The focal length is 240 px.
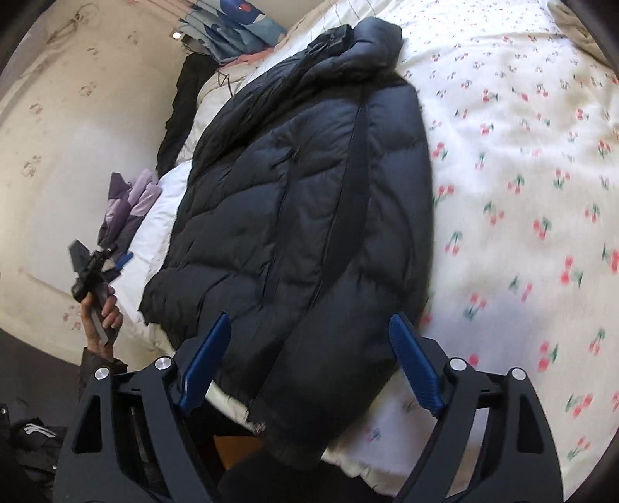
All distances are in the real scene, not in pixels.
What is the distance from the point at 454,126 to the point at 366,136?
0.245 ft

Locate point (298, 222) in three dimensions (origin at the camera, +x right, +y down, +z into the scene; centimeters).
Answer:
(-0.8, -2.5, 19.4)

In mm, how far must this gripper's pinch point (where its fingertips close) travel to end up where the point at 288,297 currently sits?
48

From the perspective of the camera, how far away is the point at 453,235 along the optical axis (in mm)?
111

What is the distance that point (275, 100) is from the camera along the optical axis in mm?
293

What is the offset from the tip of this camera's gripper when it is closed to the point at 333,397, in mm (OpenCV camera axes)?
(12, 41, -17)

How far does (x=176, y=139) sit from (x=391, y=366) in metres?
1.19

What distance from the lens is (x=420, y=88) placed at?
169 mm

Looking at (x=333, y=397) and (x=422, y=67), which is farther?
(x=422, y=67)

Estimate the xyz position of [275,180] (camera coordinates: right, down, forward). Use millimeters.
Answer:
(-35, -76, 241)

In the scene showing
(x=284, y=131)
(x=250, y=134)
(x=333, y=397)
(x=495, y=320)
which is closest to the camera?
(x=495, y=320)

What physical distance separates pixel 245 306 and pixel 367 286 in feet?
0.38

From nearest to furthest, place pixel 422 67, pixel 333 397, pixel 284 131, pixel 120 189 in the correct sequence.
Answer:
pixel 333 397, pixel 422 67, pixel 284 131, pixel 120 189

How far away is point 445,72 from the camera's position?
0.15m

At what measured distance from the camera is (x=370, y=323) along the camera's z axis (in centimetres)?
11.9

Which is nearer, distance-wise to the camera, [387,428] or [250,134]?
[387,428]

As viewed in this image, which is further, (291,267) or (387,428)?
(291,267)

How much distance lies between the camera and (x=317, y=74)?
0.757 feet

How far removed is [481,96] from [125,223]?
98.5 cm

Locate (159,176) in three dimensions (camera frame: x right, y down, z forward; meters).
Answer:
(-0.694, -0.360, 0.917)

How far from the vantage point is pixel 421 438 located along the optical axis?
0.266 ft

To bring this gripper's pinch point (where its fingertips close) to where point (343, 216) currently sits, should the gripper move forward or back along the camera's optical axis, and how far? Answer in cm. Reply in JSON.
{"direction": "forward", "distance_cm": 3.6}

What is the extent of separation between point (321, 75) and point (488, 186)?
23.3 cm

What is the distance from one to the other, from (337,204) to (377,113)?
0.10 metres

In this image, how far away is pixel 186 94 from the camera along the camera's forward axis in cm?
89.4

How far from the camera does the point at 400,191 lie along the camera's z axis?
13.8 cm

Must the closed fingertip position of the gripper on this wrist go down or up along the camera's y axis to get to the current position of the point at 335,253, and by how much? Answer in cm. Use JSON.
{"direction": "up", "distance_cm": 3.6}
